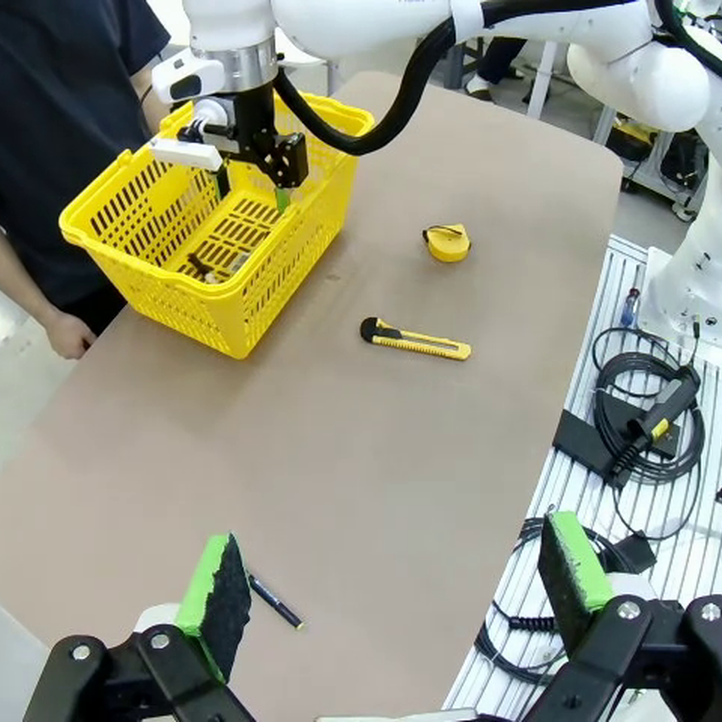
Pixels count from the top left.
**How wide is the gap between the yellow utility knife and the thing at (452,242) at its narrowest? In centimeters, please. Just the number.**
13.3

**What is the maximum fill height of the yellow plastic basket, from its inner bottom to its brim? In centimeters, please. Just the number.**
18.3

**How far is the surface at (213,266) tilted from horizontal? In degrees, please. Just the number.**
3

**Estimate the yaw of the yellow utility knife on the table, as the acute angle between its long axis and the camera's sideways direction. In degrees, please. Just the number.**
18

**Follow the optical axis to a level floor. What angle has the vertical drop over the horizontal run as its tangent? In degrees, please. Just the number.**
58

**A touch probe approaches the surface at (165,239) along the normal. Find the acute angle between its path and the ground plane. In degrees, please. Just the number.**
5

